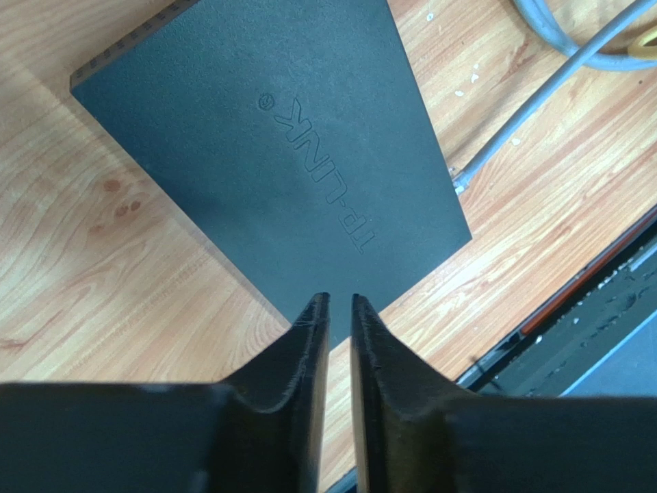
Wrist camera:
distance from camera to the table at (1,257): 163 millimeters
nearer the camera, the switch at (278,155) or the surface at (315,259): The switch at (278,155)
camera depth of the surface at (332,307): 212 millimeters
